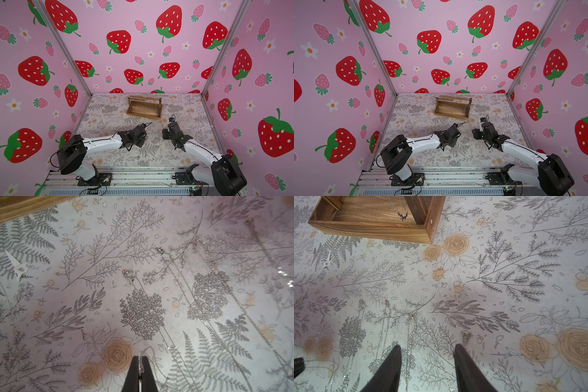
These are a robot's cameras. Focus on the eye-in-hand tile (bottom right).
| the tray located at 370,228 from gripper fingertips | 20.7 cm |
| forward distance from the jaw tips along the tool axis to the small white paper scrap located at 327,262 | 18.4 cm |
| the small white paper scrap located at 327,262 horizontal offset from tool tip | left: 22.0 cm |
